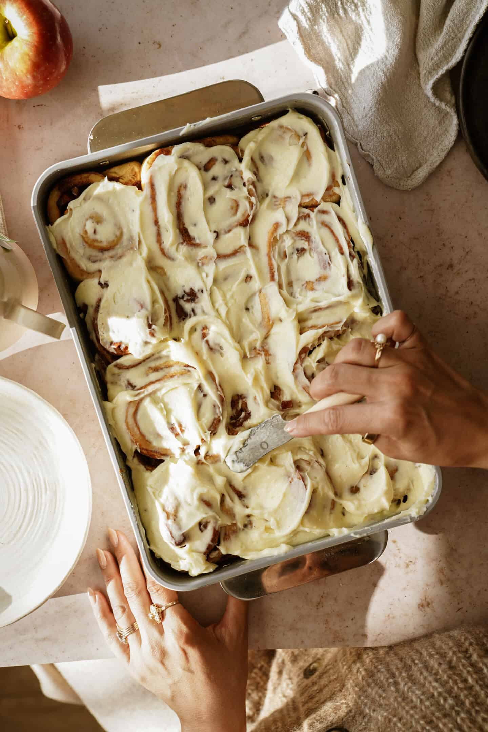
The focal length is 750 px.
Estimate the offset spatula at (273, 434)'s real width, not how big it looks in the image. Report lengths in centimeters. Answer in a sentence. The real-world width of the offset spatula at (273, 434) is close to 2.3 cm.
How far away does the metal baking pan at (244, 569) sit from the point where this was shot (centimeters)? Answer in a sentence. The metal baking pan at (244, 569) lies at roughly 56.1 cm from the camera.
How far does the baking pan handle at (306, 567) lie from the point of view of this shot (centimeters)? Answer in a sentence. In this image, the depth of the baking pan handle at (306, 567) is roughly 63.6 cm.
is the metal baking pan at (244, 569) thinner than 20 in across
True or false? True.
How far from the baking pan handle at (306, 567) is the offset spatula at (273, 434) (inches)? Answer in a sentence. The direct distance between the offset spatula at (273, 434) and the baking pan handle at (306, 567) works out to 5.5 in.
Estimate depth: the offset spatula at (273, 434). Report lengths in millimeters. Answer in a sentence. From the lens, the offset spatula at (273, 434) is about 566 mm away.
